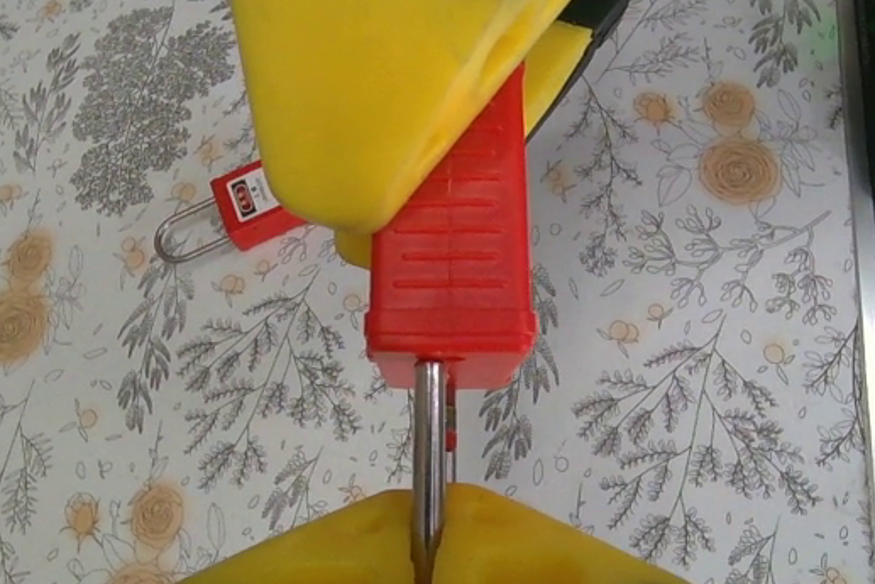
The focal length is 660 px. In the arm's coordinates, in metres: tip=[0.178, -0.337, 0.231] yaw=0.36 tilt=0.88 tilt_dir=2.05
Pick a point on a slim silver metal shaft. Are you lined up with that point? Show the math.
Slim silver metal shaft: at (429, 405)
Going straight down, the gripper lands at: (495, 556)
Gap right in the image ≈ 0.005 m (measured in the arm's xy plane; from this camera angle, the point appears left of the landing spot)
Gap up in the image ≈ 0.012 m
Image right, in the arm's axes = (cos(yaw), sin(yaw)) = (cos(0.36), sin(0.36)) = (0.936, 0.352)
Image up, in the arm's axes = (-sin(yaw), cos(yaw)) = (-0.352, 0.936)
Move = gap right × image right + gap up × image up = 0.005 × (0.936, 0.352) + 0.012 × (-0.352, 0.936) = (0.000, 0.013) m
New position = tip + move = (0.178, -0.337) + (0.000, 0.013) = (0.178, -0.324) m
Distance to move = √(0.000² + 0.013²) = 0.013 m
Lined up (within 0.02 m)? 0.013 < 0.02, so yes
